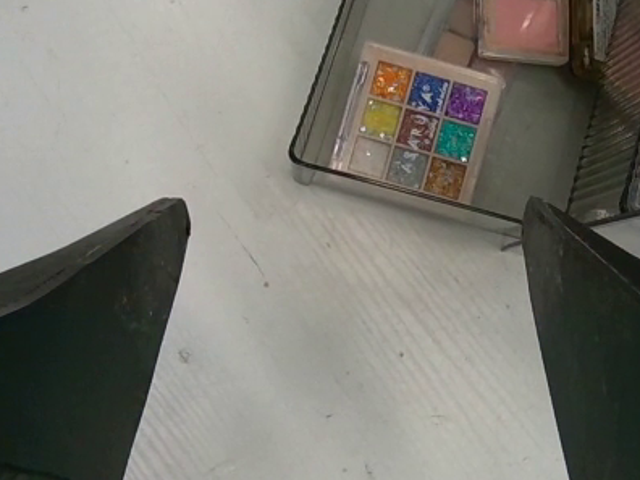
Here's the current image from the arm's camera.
- Side offset from my fingertips to the multicolour glitter palette located at [421, 112]?
- Right by 25mm
- How distant is the pink palette located at [526, 16] from the gripper fingertips?
- 211mm
- What is the projected distance from the fingertips to the multicolour glitter palette located at [421, 112] along the approach direction?
- 126mm
